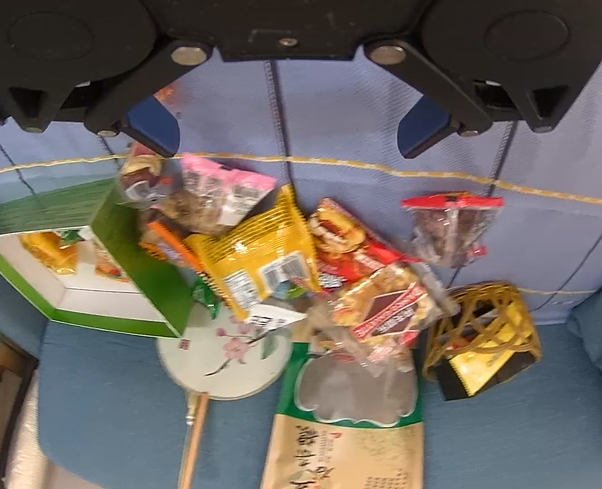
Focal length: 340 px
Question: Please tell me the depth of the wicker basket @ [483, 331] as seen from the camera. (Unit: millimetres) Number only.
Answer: 292

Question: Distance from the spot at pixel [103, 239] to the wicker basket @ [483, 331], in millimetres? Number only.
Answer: 370

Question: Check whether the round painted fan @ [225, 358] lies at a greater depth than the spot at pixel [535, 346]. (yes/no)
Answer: yes

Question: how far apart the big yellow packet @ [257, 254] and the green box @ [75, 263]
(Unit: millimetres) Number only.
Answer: 272

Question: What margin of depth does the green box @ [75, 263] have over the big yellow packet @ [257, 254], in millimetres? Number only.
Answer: 96

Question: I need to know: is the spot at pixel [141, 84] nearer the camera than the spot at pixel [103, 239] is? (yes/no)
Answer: yes

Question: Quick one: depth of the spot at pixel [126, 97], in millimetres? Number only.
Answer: 67

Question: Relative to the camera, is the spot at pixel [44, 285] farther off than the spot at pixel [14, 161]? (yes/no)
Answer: yes

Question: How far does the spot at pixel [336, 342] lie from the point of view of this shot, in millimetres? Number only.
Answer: 335

